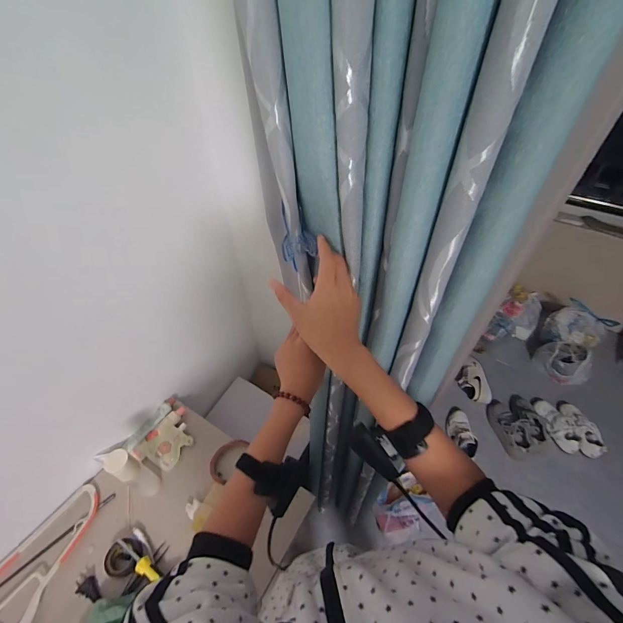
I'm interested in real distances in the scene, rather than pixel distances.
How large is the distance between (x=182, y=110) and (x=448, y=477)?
67.9 centimetres

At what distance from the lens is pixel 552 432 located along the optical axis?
139.0 cm

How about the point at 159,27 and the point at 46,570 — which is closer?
the point at 159,27

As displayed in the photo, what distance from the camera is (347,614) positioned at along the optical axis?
0.25 meters

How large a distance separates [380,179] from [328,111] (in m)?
0.08

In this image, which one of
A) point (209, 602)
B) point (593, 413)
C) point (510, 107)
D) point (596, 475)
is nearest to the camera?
point (510, 107)

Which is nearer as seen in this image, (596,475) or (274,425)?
(274,425)

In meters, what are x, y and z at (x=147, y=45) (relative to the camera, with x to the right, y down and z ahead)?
(-0.245, -0.396, 0.463)

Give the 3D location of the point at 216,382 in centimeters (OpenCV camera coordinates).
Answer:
(-30.7, 22.9, 100.0)

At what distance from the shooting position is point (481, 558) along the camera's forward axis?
0.26 metres

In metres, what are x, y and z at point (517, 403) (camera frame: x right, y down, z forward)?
(0.987, 0.440, 1.489)

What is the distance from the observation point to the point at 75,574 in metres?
0.55

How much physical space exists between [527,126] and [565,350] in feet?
5.74

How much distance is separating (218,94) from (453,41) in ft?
1.55

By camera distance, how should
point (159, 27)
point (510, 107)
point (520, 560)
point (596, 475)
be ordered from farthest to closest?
point (596, 475) → point (159, 27) → point (520, 560) → point (510, 107)

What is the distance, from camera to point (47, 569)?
561 millimetres

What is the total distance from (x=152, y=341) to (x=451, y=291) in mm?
778

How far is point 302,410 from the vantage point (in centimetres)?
42.3

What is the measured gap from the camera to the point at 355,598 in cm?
25.8

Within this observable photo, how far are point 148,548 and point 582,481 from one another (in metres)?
1.67

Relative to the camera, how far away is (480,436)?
4.776 feet

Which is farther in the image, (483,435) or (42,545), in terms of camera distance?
(483,435)

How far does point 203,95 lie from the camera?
536mm
